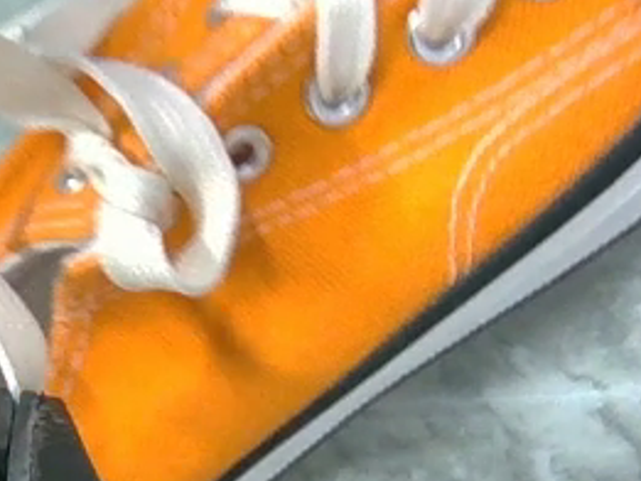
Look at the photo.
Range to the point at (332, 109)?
Roughly 164 millimeters.
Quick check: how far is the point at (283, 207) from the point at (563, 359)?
They're about 56 millimeters apart.
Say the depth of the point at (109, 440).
About 169 millimeters.
